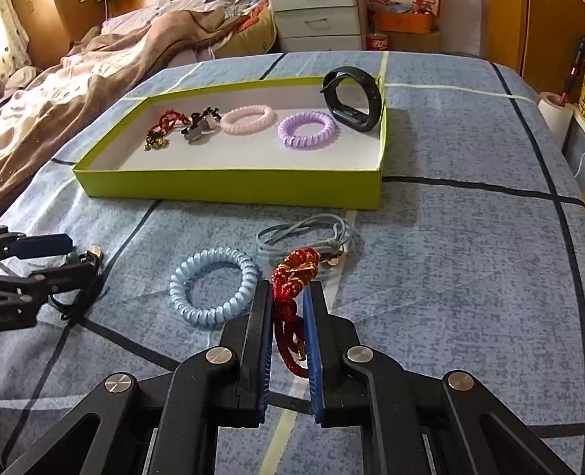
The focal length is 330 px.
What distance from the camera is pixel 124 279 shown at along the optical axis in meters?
0.203

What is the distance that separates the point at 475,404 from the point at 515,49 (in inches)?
45.75

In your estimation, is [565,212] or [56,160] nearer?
[565,212]

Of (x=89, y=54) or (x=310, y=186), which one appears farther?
(x=89, y=54)

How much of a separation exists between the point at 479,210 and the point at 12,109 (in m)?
1.589

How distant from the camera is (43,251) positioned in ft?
0.703

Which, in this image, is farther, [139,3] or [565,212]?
[139,3]

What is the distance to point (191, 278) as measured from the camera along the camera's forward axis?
19.8 cm

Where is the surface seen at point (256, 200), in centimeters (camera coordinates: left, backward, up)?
(2.5, -22.6, 2.6)

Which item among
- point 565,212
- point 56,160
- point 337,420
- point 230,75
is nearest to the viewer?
point 337,420

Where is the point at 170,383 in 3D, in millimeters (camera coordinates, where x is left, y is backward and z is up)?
(30, -71, -37)

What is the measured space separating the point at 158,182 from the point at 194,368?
19.6 centimetres

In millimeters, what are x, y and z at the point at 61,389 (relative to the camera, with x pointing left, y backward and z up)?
(140, -148, -98)

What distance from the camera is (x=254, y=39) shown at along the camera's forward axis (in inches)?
45.99

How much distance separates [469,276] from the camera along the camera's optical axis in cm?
16.5

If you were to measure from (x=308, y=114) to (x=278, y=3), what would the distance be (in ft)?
4.070

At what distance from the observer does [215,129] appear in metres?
0.315

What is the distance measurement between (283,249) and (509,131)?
0.765ft

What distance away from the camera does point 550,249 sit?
160mm

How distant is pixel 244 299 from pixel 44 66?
9.586 ft

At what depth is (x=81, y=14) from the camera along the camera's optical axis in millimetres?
1546

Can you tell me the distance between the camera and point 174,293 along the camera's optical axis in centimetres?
18.4

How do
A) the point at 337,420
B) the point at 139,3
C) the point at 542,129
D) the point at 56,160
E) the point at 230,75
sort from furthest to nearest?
the point at 139,3
the point at 230,75
the point at 56,160
the point at 542,129
the point at 337,420
